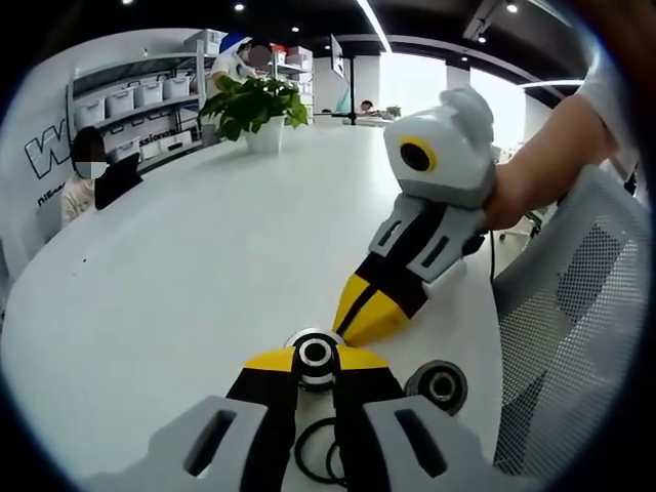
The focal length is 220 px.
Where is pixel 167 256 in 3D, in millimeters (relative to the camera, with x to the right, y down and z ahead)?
(-206, 9, 229)

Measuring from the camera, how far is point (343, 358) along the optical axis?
9.5 centimetres

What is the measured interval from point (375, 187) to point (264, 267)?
272mm

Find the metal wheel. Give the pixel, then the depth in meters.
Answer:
(315, 350), 0.126 meters

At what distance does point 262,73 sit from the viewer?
2548 millimetres

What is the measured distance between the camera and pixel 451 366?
0.109 metres

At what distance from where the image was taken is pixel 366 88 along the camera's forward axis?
385.1 centimetres

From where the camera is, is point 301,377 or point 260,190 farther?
point 260,190

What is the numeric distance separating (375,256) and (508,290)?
0.556 ft

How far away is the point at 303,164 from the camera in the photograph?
1.716ft

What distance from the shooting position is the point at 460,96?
92mm

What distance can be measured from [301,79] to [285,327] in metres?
4.645

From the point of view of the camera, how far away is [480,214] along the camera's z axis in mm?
117

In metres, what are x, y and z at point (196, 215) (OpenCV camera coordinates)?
(-0.217, -0.058, 0.316)

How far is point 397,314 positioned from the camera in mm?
126

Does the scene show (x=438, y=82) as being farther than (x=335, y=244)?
Yes

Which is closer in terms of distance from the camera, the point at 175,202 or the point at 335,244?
the point at 335,244

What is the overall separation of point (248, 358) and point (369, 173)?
43.5 cm
